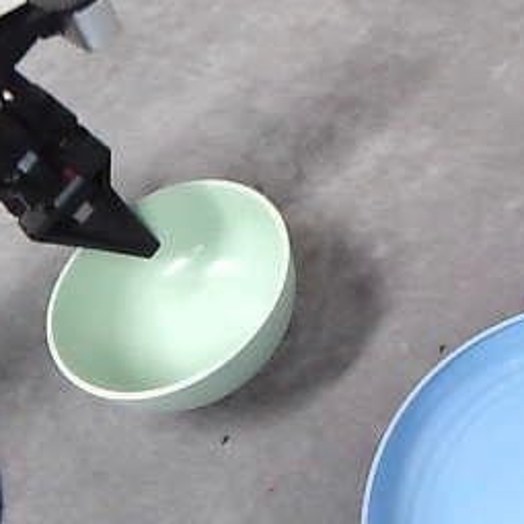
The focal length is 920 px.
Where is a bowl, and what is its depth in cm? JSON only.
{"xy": [165, 331], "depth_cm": 53.1}
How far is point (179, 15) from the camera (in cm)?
77.5
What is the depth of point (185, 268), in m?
0.548
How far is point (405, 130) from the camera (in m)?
0.586
